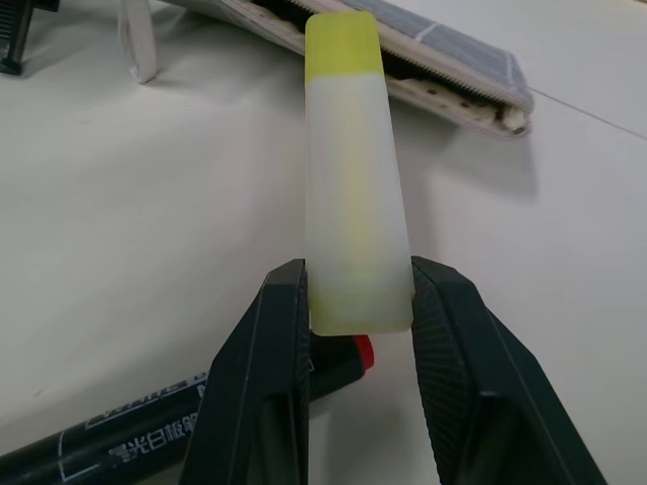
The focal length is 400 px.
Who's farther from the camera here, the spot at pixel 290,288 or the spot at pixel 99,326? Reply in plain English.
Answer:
The spot at pixel 99,326 is further.
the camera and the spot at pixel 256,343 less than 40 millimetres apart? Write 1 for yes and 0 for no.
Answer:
0
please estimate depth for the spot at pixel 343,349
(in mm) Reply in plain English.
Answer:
It's roughly 108 millimetres from the lens.
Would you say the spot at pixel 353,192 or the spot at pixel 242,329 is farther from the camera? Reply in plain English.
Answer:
The spot at pixel 353,192 lies farther out.
